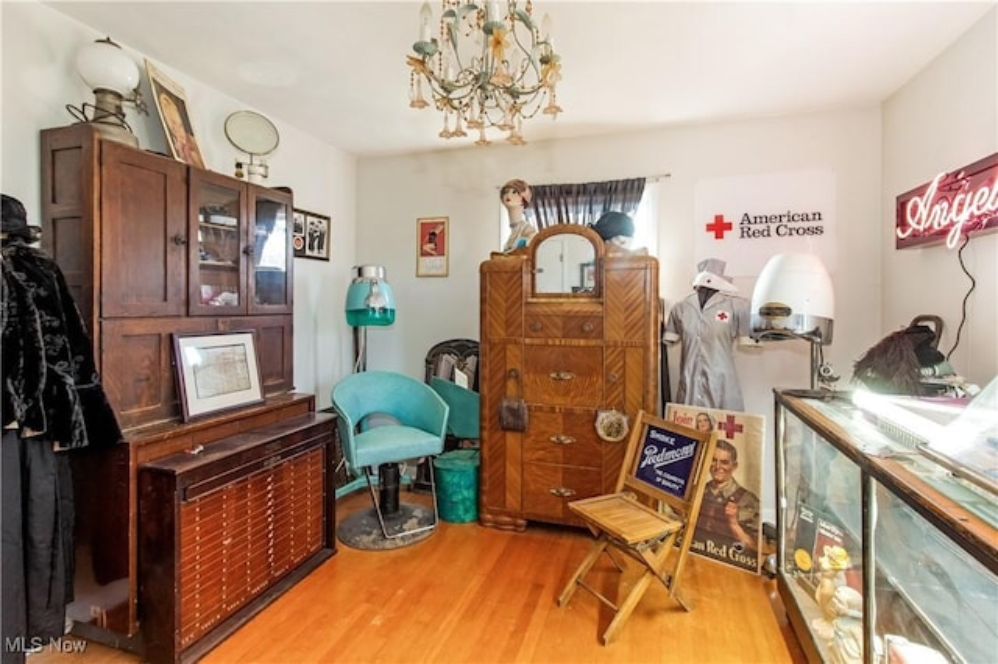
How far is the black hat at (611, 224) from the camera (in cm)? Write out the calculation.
Endpoints: (592, 226), (634, 226)
Real size ≈ 25.3 cm
Size in the image = 634 - 592 = 42 px
Focal length ≈ 510 px
Distance = focal length · real size / size in the image = 510 · 25.3 / 42 = 307.2 cm
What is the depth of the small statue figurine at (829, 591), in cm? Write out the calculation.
Endpoints: (832, 545), (828, 637)
Real size ≈ 34.0 cm
Size in the image = √((832 - 828)² + (637 - 545)²) = 92 px
Distance = focal length · real size / size in the image = 510 · 34.0 / 92 = 188.5 cm
